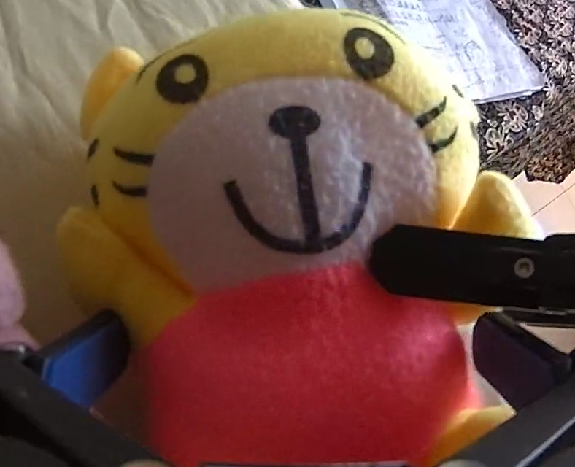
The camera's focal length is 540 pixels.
Operator: Give me the range from the camera to the point at [171, 295].
Robot: Around 13.1 cm.
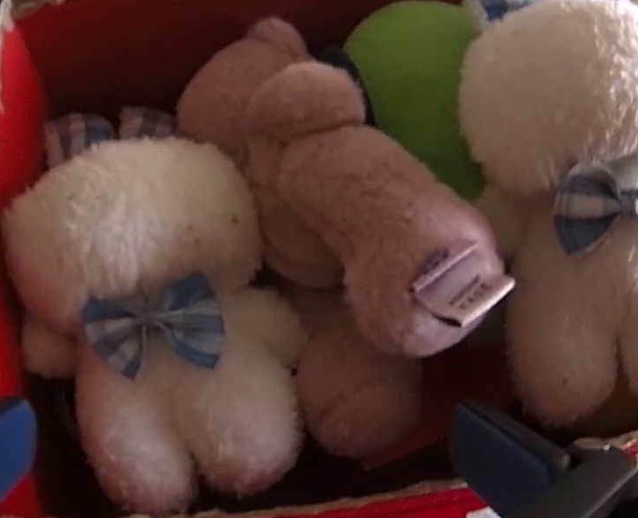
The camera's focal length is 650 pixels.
Operator: Give me the range from the camera to the point at [30, 338].
Robot: Around 18.5 cm.
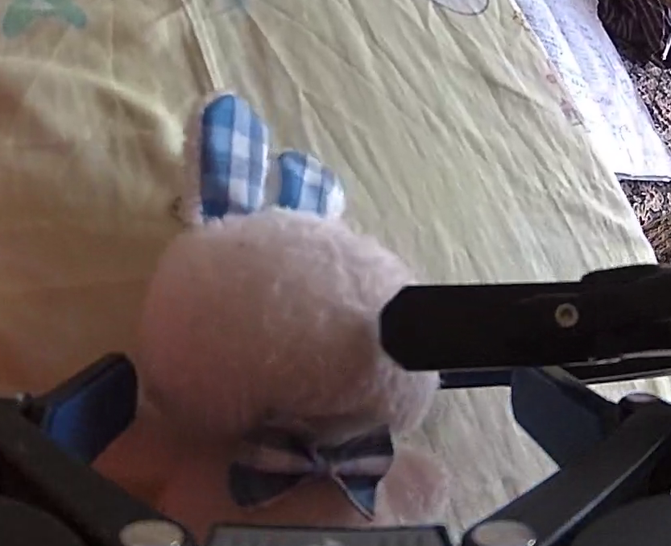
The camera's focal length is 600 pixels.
Operator: Give me the range from the camera to the point at [167, 465].
Robot: Around 16.4 cm.
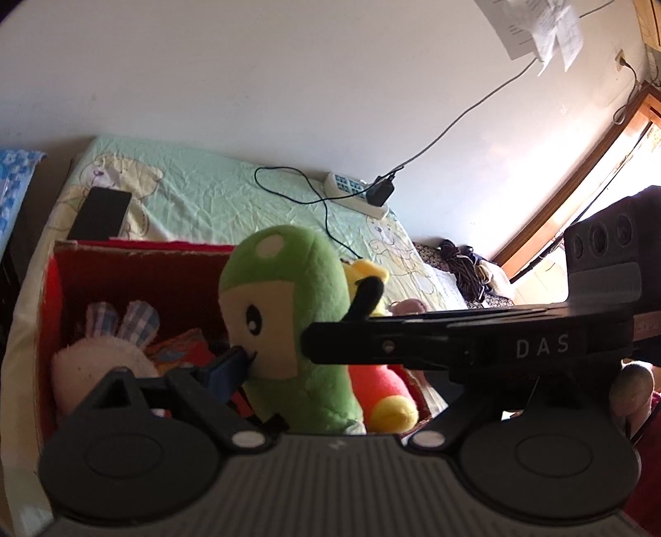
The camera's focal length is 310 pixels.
Operator: Give me the range from the camera to the point at [345, 339].
Robot: Around 11.8 cm.
